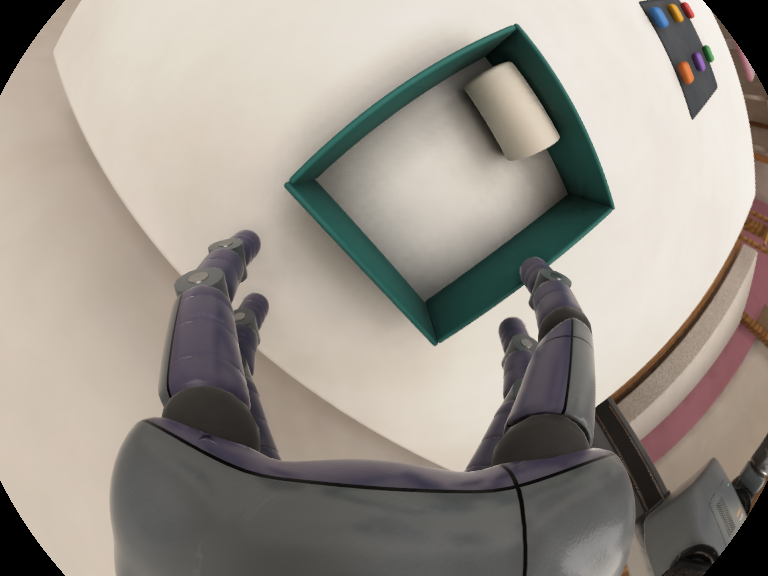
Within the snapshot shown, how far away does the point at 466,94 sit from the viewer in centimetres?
14.4

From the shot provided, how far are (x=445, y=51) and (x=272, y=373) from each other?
1.564 ft

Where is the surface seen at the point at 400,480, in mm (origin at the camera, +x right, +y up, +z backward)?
(2, -26, -28)

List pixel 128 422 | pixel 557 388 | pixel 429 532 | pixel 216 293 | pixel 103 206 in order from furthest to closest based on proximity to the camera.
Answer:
pixel 103 206, pixel 128 422, pixel 216 293, pixel 557 388, pixel 429 532

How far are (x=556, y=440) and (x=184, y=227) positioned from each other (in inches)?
10.72

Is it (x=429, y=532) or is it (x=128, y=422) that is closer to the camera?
(x=429, y=532)

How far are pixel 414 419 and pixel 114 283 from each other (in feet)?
1.474

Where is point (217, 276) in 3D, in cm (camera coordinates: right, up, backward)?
(-6.1, 0.4, -8.1)

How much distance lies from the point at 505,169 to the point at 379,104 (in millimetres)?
114

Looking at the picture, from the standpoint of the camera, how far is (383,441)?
0.511 metres

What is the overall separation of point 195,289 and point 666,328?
23.68 inches

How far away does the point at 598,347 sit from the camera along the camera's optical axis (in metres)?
0.258

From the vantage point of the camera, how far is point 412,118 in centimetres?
15.3

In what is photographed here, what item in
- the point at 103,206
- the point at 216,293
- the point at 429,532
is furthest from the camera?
the point at 103,206

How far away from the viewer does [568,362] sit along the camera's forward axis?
0.177 ft

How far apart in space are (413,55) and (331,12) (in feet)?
0.243

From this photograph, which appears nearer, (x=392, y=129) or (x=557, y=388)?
(x=557, y=388)

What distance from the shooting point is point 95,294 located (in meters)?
0.182

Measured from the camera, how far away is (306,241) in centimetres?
19.3

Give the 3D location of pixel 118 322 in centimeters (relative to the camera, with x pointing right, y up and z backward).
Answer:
(-33.6, -4.4, -20.2)

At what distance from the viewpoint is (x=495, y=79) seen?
0.355 feet

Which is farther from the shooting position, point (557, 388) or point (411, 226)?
point (411, 226)

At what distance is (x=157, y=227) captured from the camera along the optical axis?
17.9 cm
